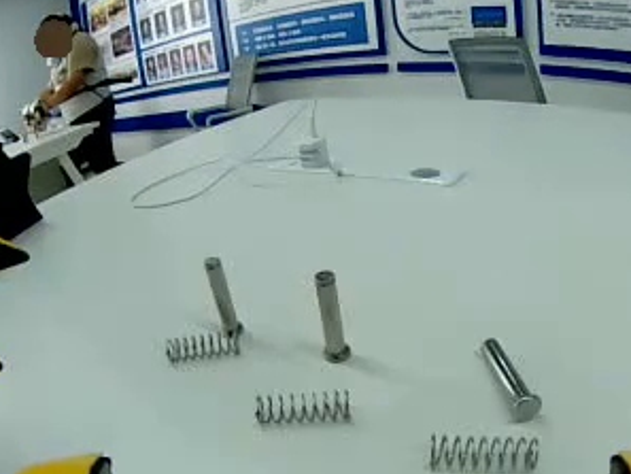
Q1. Range to the point at (x=555, y=145)?
(A) 0.164 m (B) 1.220 m (C) 0.320 m (D) 0.625 m
A1. (D)

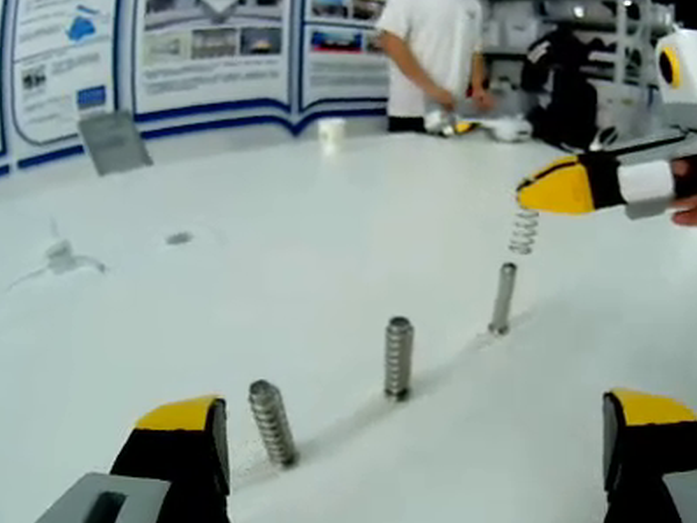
Q2. Range to the point at (x=325, y=113)?
(A) 2.311 m (B) 1.331 m
A2. (A)

